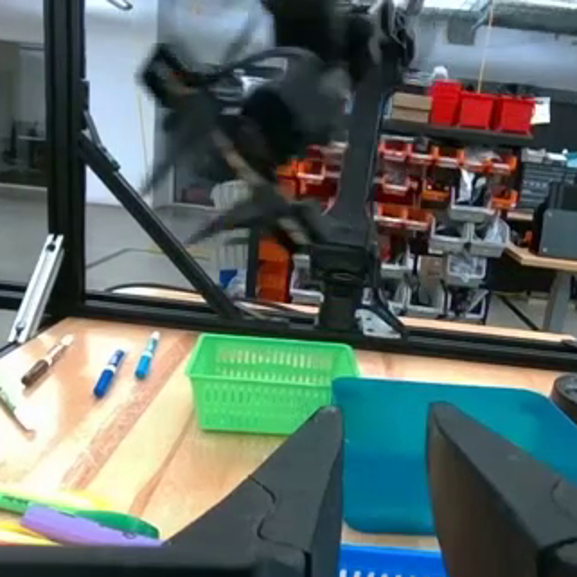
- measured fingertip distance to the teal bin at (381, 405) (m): 0.392
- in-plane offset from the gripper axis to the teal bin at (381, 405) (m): 0.039 to the right / 0.181 down
